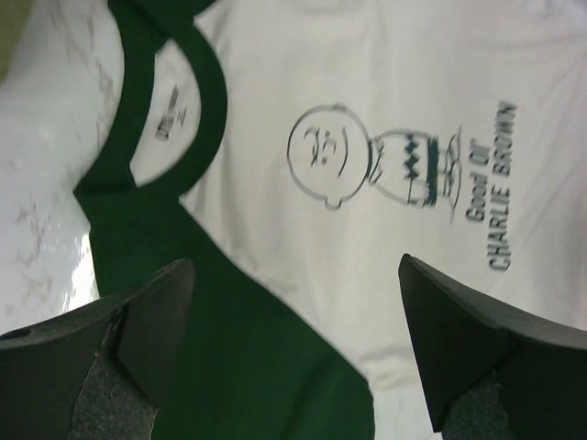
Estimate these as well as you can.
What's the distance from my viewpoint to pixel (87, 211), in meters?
0.281 meters
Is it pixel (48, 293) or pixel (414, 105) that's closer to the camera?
pixel (48, 293)
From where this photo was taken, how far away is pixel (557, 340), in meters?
0.069 meters
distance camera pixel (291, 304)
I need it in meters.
0.342 meters
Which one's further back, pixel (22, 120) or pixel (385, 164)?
pixel (385, 164)
